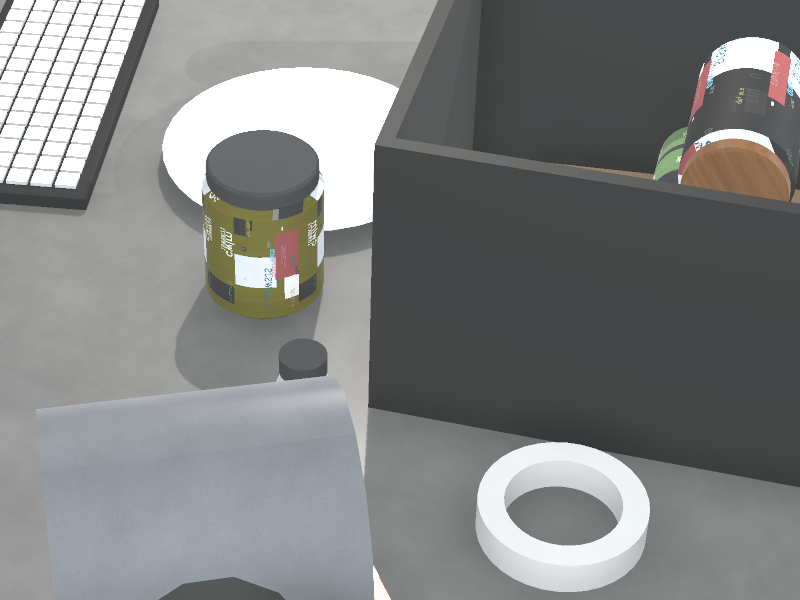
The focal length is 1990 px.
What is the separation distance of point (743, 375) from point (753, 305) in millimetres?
58

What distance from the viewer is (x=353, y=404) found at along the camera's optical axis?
1371mm

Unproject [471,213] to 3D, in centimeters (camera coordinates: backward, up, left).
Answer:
(-124.4, 5.4, -4.5)

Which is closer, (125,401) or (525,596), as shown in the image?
(125,401)

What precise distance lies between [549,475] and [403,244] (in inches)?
7.16

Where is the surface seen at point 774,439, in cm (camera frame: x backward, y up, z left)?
(-130.0, -9.1, -24.4)

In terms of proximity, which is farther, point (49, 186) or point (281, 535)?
point (49, 186)

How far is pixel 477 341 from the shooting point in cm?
130.8

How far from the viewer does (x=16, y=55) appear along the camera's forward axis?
1.665m

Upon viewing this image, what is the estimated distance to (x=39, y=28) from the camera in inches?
66.86

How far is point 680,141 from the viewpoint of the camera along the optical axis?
1.438m

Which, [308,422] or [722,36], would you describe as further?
[722,36]

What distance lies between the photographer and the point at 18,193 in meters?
1.525

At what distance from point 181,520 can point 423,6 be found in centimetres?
115.4

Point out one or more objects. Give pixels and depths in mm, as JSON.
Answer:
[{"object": "keyboard", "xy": [64, 93], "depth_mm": 1629}, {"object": "jar", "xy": [745, 121], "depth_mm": 1280}]

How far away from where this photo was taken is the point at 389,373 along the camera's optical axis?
134.4 cm

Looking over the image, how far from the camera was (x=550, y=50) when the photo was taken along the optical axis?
1.498 metres

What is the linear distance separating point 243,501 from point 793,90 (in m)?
0.758
